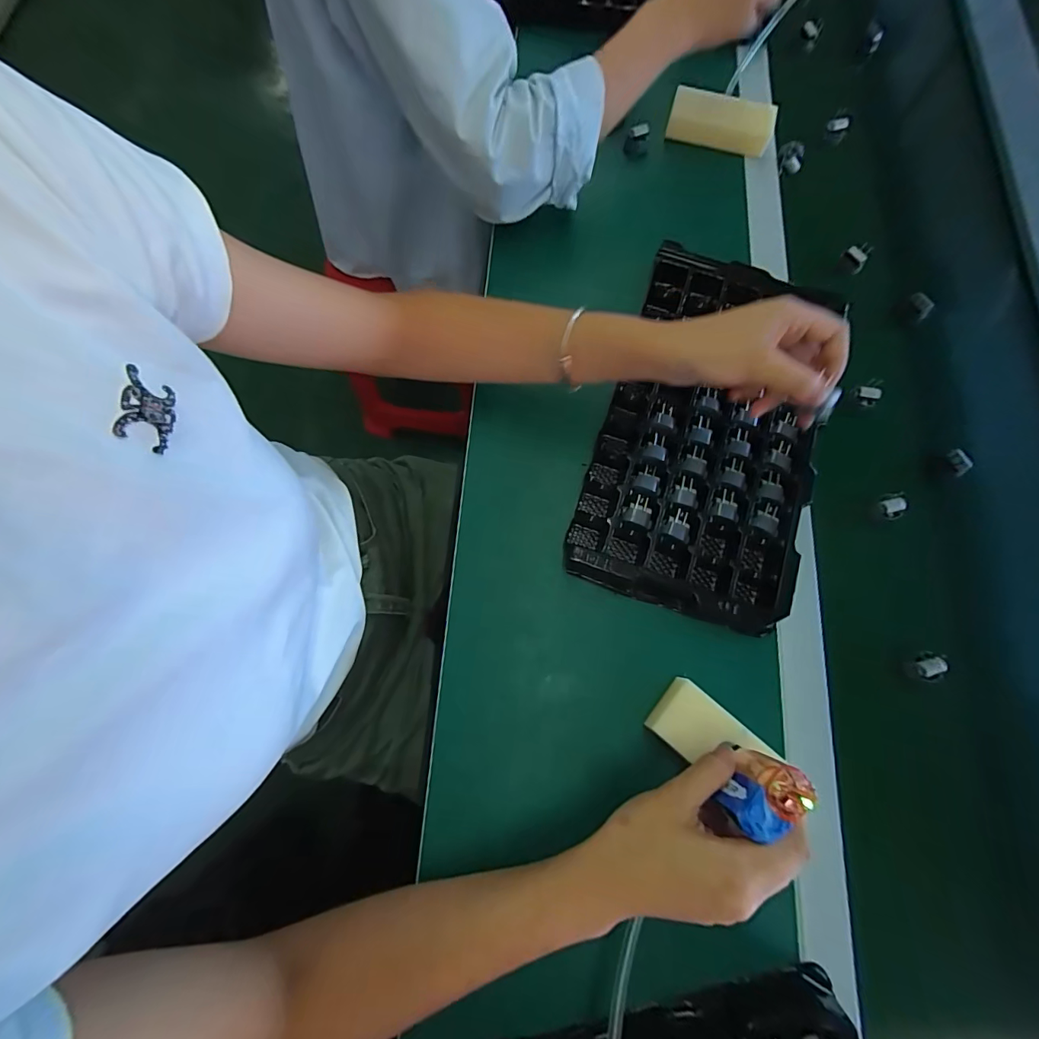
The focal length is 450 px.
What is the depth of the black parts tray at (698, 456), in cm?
43.9
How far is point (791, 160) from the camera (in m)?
0.531
